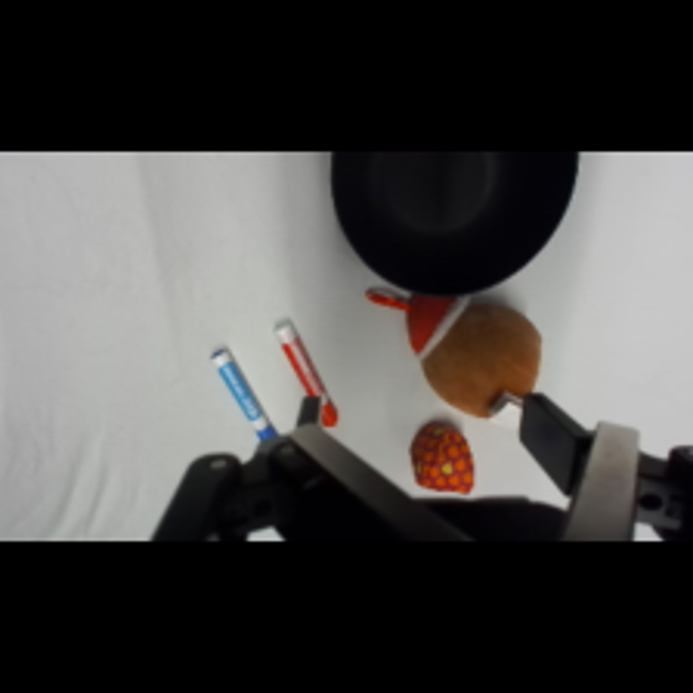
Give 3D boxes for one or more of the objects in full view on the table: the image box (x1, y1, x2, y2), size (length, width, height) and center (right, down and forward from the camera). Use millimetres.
1. orange patterned bean bag: [411, 424, 473, 495], [59, 58, 55], [99, 112, 392] mm

